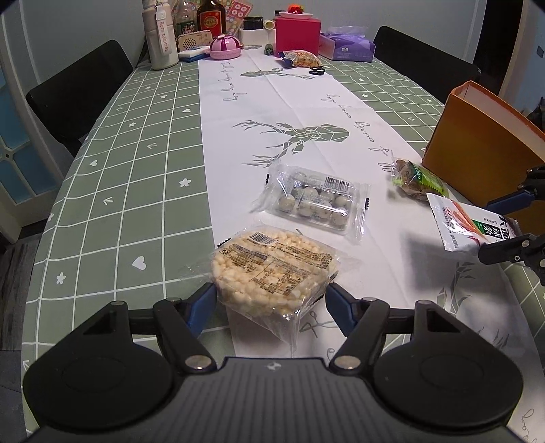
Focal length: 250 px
What's the z-distance of the spot at (282, 224) from the camera in m?
=> I'd estimate 0.23 meters.
How far off is the spot at (414, 88) from whoever took this picture in m?
=> 0.51 meters, roughly.
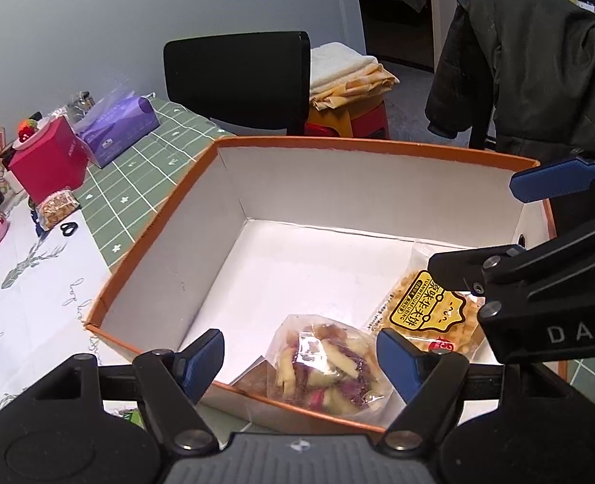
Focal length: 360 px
What's the z-distance of the spot at (159, 57) from the camera in m?
=> I'd estimate 0.84 meters.
How far off is the spot at (509, 49) from whoever took this picture in m?
=> 0.44 meters, roughly.
